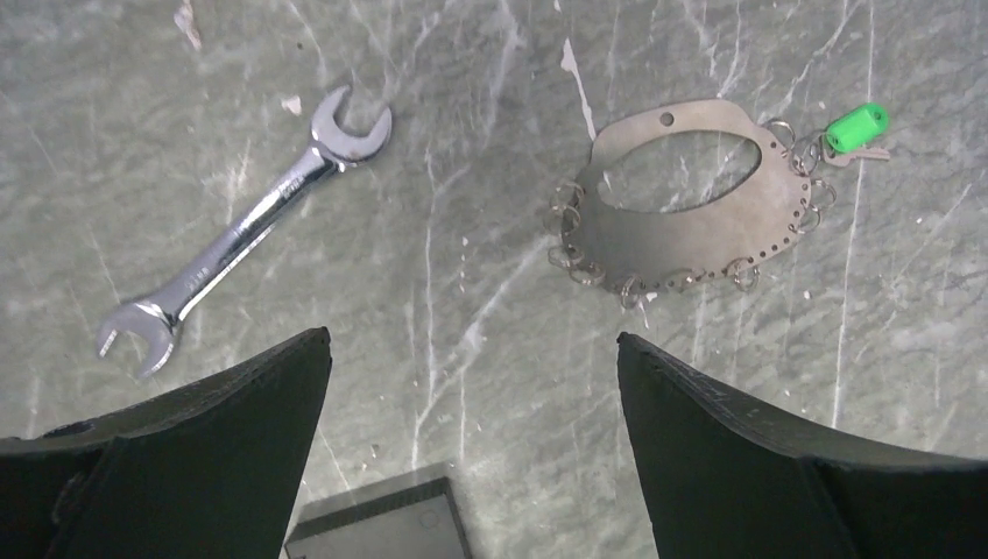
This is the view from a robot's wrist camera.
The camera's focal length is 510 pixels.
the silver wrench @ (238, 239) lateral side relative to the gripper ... left
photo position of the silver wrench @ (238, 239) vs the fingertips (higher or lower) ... higher
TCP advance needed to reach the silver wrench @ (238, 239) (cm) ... 13.2
